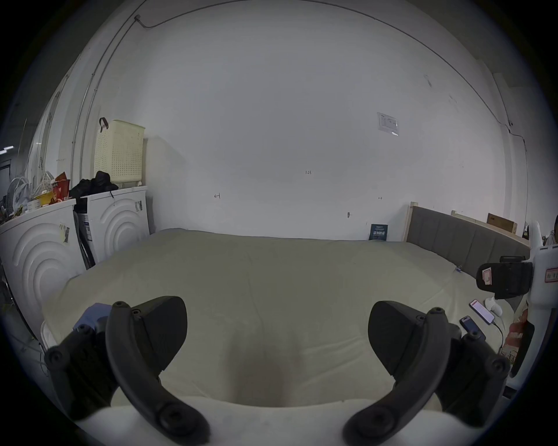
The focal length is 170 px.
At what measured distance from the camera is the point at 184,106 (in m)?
0.96

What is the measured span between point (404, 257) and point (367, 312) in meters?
0.63

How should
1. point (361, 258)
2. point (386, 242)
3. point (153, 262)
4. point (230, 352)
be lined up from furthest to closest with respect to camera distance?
point (386, 242), point (361, 258), point (153, 262), point (230, 352)

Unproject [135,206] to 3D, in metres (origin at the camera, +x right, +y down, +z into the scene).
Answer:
(-1.035, -0.124, 0.886)

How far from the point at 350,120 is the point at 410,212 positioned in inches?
35.45

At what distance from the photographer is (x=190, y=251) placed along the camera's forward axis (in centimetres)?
78.3

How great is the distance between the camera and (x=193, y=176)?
1.10 metres

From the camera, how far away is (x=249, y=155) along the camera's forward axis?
3.529ft

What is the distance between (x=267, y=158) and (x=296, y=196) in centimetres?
33.6

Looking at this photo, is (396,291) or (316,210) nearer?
(396,291)

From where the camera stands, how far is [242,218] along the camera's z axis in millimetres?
1174

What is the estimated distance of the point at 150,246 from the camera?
0.78 meters

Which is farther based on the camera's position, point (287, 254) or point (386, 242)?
point (386, 242)

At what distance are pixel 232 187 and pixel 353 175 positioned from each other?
896 millimetres

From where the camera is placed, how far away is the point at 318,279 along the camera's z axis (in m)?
0.63

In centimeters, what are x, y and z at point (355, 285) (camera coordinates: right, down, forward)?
(30.7, 25.0, 58.7)

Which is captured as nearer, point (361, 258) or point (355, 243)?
point (361, 258)

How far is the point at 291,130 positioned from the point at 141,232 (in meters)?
1.35

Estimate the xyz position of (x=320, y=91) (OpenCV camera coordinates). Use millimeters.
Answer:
(307, -997, 958)

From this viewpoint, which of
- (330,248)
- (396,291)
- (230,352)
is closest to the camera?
(230,352)

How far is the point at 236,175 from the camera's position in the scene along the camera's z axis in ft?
3.63

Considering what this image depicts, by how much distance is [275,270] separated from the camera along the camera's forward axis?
2.284ft

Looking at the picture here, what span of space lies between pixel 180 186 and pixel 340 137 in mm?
1263
